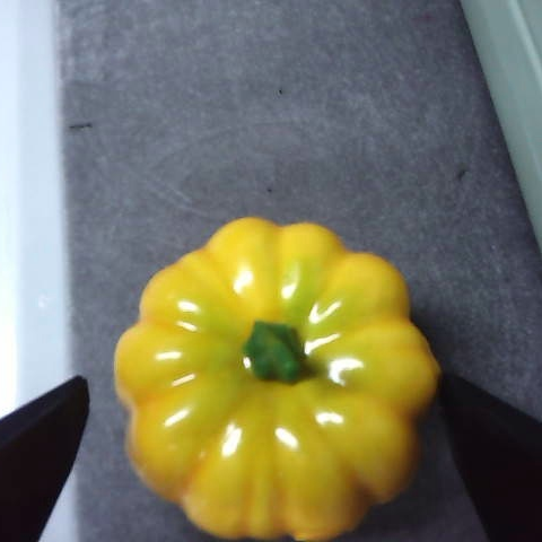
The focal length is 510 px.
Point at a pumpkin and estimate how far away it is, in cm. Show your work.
Pixel: (271, 377)
Edge pixels: (116, 374), (436, 383)
Apparent size = √((436 - 116)² + (383 - 374)²) = 320 px
Physical size ≈ 7.4 cm
Depth = focal length × physical size / apparent size = 510 × 7.4 / 320 = 11.8 cm
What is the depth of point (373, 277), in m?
0.121
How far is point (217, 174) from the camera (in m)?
0.190
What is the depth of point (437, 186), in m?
0.182
